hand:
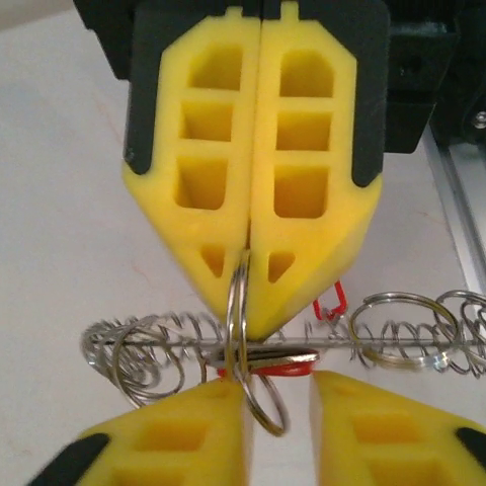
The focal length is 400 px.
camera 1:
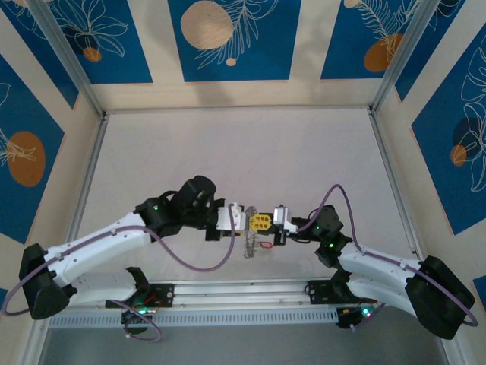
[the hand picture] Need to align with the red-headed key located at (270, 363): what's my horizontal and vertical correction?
The horizontal and vertical correction to target the red-headed key located at (270, 363) is 0.3 centimeters left and 1.0 centimeters up.
